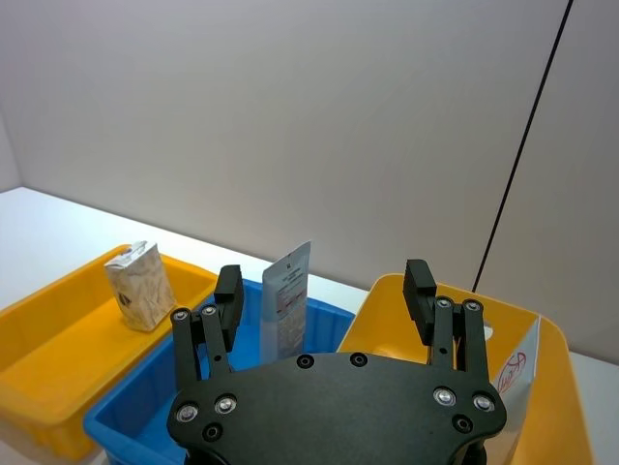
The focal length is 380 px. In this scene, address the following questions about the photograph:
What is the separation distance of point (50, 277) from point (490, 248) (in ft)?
2.187

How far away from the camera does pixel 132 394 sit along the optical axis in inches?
13.65

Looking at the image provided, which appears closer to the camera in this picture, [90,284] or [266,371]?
[266,371]

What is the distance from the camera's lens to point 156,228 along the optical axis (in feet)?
2.427

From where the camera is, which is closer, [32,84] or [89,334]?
[89,334]

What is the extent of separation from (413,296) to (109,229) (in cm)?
69.5

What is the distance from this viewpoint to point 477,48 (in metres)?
0.436

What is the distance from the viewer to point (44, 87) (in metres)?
0.701

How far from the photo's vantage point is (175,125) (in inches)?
24.87

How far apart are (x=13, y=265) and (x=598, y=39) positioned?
0.850 metres

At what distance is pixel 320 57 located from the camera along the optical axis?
0.502 m

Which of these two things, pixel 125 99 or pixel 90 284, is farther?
pixel 125 99

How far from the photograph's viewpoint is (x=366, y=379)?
112 millimetres

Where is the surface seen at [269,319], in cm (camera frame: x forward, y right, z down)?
(36.1, -4.0, 8.4)

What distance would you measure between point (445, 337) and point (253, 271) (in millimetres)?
519

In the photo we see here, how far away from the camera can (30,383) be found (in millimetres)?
413

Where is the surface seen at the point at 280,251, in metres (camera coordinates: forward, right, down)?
(0.666, -0.053, 0.035)

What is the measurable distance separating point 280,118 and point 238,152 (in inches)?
3.78

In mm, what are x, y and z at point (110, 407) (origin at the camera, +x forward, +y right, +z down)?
(324, -172, 152)

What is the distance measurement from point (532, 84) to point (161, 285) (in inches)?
20.25

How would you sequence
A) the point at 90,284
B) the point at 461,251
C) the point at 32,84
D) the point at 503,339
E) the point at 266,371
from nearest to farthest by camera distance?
the point at 266,371, the point at 503,339, the point at 90,284, the point at 461,251, the point at 32,84

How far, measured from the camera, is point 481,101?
1.499ft

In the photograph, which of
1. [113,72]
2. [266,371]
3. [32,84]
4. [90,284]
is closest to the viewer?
[266,371]
